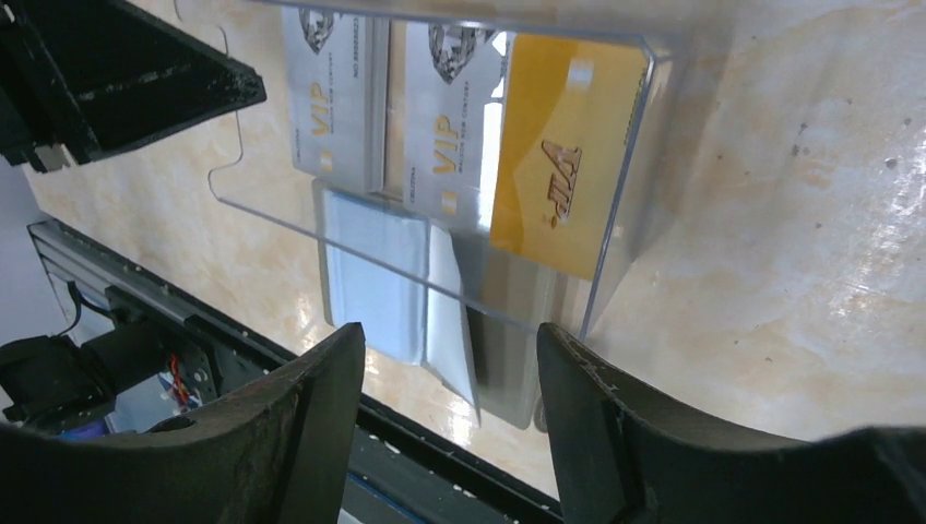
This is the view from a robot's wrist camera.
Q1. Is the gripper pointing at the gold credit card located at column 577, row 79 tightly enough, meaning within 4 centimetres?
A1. No.

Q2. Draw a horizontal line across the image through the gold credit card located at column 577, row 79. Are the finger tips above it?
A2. No.

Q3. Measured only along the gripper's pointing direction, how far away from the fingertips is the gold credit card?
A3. Roughly 7.2 centimetres.

